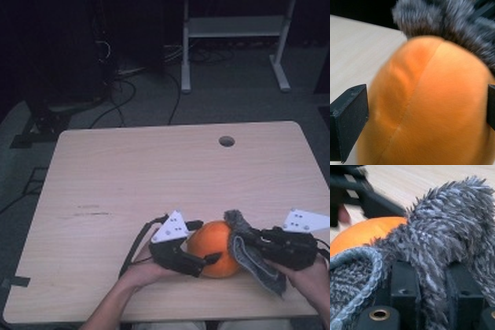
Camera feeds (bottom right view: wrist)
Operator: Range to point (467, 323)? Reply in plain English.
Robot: The depth of point (467, 323) is 73 mm.
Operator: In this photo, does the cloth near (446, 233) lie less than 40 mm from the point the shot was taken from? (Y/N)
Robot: N
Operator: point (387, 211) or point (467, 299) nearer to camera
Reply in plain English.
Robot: In this photo, of point (387, 211) and point (467, 299), the one closer to the camera is point (467, 299).
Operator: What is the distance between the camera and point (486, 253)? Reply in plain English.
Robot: The picture puts point (486, 253) at a depth of 101 mm.
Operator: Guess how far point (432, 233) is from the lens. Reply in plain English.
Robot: Point (432, 233) sits 92 mm from the camera.
